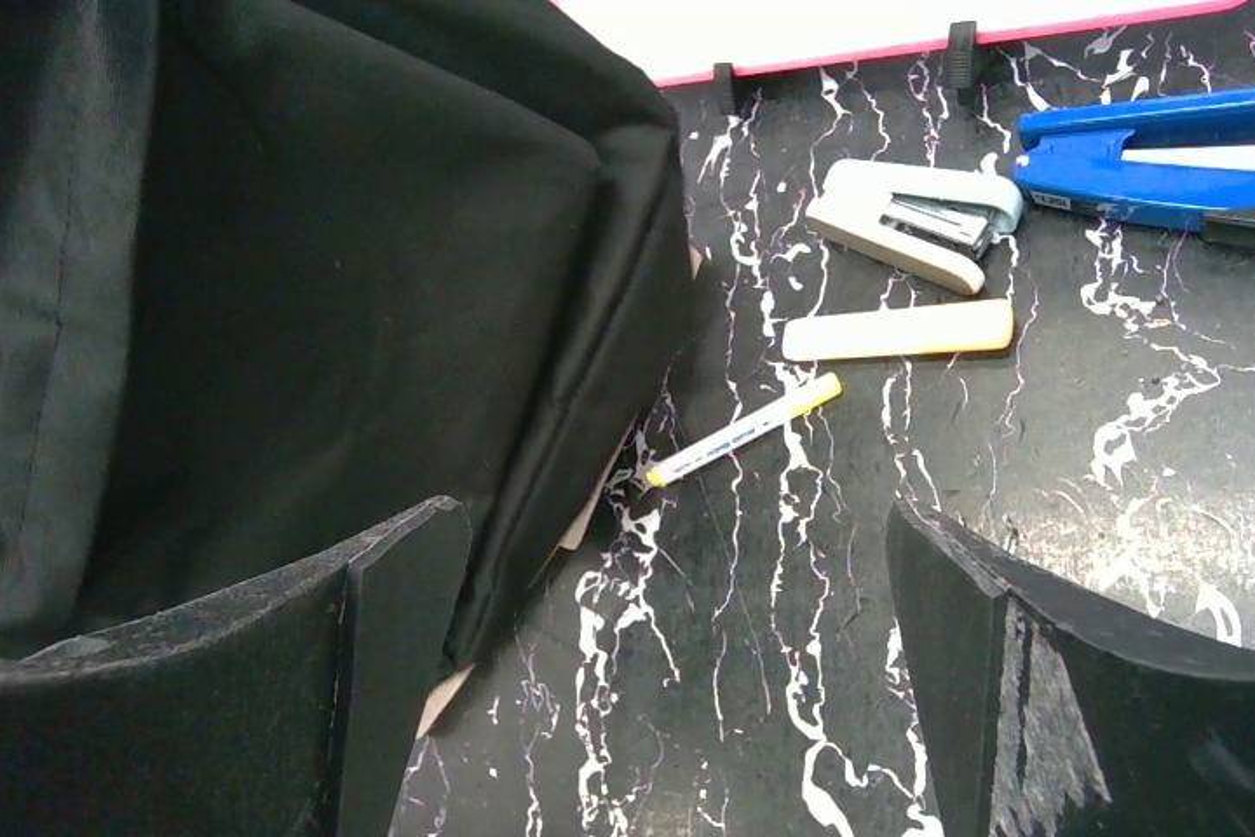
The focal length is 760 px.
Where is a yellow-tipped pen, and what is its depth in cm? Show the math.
Position in the image: (746, 428)
Edge pixels: (642, 484), (839, 380)
Apparent size = sqrt((839 - 642)**2 + (484 - 380)**2) = 223 px
True size ~ 12.9 cm
Distance from the camera = focal length * true size / apparent size = 760 * 12.9 / 223 = 44.0 cm
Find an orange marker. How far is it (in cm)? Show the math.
Position in the image: (895, 332)
Edge pixels: (783, 341), (1014, 323)
Apparent size = sqrt((1014 - 783)**2 + (341 - 323)**2) = 232 px
True size ~ 11.8 cm
Distance from the camera = focal length * true size / apparent size = 760 * 11.8 / 232 = 38.7 cm
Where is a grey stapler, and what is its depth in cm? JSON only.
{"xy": [921, 210], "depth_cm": 37.8}
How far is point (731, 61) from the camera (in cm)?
46.3
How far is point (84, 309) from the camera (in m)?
0.225
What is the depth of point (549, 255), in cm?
33.5
